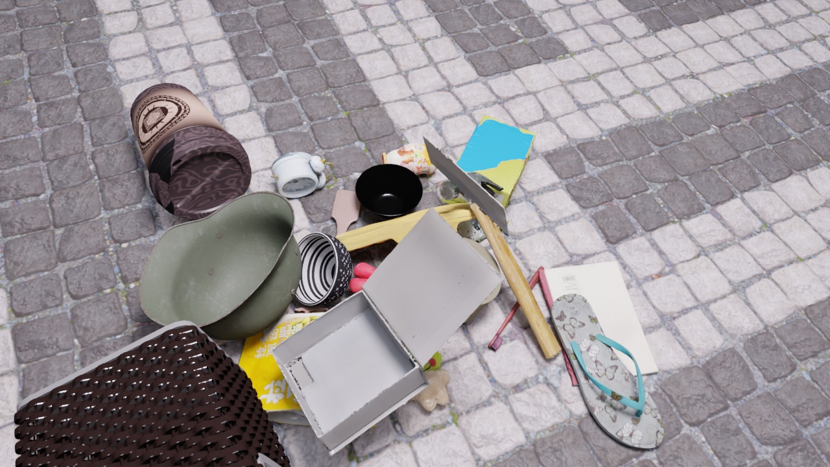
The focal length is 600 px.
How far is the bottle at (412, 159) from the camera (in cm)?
116.3
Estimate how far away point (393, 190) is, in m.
1.086
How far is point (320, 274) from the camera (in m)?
0.959
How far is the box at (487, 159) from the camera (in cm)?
114.3
